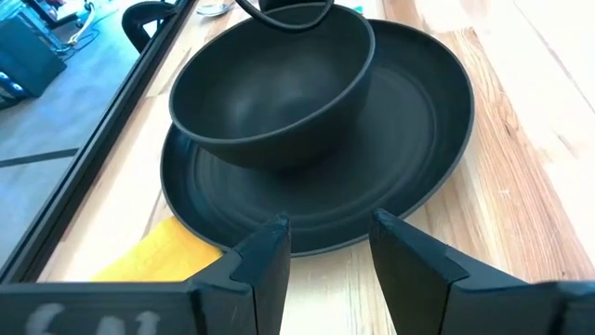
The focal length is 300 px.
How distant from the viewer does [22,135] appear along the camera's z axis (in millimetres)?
2107

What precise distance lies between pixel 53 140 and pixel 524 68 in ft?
8.16

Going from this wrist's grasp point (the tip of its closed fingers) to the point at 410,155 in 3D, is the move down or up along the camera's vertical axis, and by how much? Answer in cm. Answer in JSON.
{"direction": "up", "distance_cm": 3.0}

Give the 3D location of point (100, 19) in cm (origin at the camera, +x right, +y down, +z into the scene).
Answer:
(-206.8, -157.0, 308.4)

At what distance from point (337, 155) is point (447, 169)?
83 millimetres

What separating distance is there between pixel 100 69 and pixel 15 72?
59.1 cm

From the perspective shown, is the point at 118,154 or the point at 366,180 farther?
the point at 118,154

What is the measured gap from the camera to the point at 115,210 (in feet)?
0.91

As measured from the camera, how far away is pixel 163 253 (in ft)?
0.70

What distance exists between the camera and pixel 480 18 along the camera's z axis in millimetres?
290

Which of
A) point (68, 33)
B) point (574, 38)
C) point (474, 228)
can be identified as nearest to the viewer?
point (474, 228)

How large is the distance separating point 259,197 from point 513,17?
28.6 cm

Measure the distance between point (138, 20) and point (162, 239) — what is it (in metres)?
0.42

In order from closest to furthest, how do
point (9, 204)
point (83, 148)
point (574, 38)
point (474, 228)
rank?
point (474, 228)
point (574, 38)
point (83, 148)
point (9, 204)

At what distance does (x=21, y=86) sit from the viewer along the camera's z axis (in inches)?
91.34

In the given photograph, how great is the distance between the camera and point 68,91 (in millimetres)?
2313

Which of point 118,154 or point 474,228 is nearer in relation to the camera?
point 474,228

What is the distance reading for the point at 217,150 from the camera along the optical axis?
0.17 meters

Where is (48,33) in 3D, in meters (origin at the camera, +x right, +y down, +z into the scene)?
(-2.238, -1.215, 2.649)

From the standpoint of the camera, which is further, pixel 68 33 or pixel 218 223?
pixel 68 33

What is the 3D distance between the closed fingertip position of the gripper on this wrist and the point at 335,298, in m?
0.09

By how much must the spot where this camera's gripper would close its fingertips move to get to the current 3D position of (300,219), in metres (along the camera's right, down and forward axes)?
(-0.010, 0.014, 0.099)

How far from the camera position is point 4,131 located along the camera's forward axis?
2.21 metres

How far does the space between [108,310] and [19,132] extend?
9.582 feet

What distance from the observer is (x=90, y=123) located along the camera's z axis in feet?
6.39

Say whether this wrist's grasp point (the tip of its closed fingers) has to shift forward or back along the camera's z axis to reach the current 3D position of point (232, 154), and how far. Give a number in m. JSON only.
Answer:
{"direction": "forward", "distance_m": 0.064}

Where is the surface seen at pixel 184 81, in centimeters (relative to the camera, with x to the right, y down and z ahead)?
(-8.5, -6.5, 21.9)
